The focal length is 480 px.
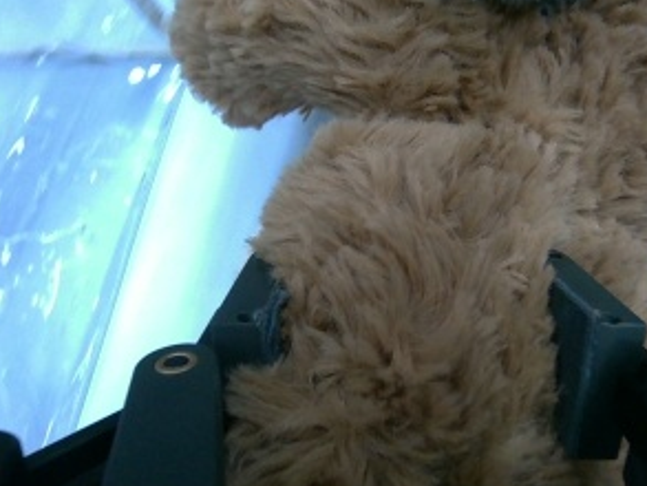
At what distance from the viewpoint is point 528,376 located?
0.084 metres

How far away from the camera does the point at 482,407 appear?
0.272ft

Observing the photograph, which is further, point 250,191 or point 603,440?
point 250,191

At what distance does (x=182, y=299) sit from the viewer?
229 mm

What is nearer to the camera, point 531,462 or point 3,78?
point 531,462

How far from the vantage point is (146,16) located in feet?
0.843

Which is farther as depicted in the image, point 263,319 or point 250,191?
point 250,191

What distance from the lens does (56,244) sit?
0.840 ft

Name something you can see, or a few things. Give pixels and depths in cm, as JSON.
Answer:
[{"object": "bear", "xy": [414, 312], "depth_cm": 8.8}]

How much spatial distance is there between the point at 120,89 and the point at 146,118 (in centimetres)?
3.0

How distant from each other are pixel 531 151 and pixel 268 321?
0.070 metres

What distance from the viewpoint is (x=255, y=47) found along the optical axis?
132 mm

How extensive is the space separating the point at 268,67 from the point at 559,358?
10.5cm

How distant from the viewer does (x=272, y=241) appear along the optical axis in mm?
99

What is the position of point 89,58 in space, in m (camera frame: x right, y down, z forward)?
(-0.141, -0.112, 0.301)

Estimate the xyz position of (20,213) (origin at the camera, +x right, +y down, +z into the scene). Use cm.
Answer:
(-16.1, -1.6, 26.9)

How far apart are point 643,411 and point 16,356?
0.257m

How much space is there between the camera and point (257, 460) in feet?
0.256
